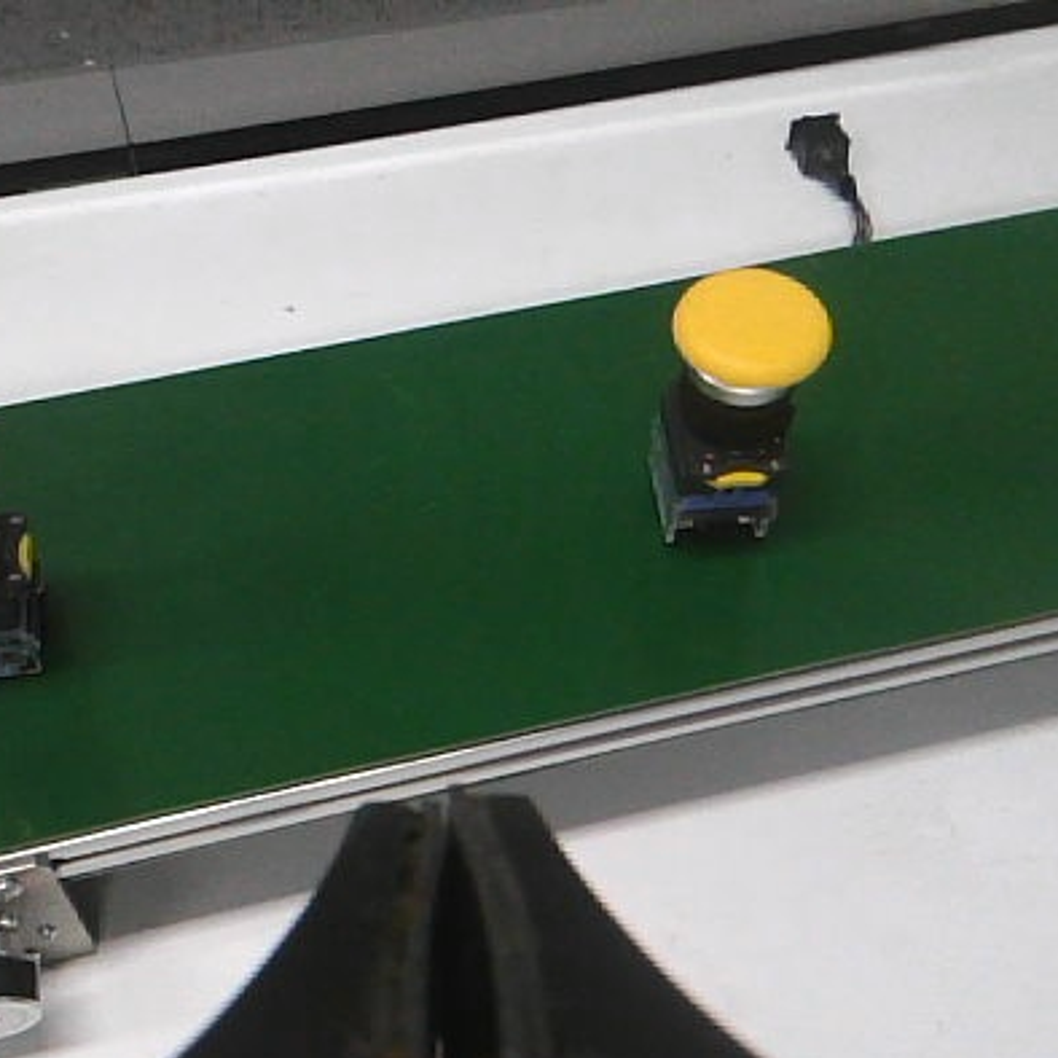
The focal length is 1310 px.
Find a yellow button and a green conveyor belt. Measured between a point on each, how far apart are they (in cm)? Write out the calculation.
Yellow button: pixel (753, 328), depth ≈ 31.3 cm
Green conveyor belt: pixel (366, 551), depth ≈ 37.6 cm
Offset across the image ≈ 10.8 cm
Depth offset = 37.6 - 31.3 = 6.3 cm
Total distance = √(offset across the image² + depth offset²) = √(10.8² + 6.3²) = 12.5 cm
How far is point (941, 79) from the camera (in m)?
0.589
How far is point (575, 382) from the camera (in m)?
0.407
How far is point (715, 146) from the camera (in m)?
0.568
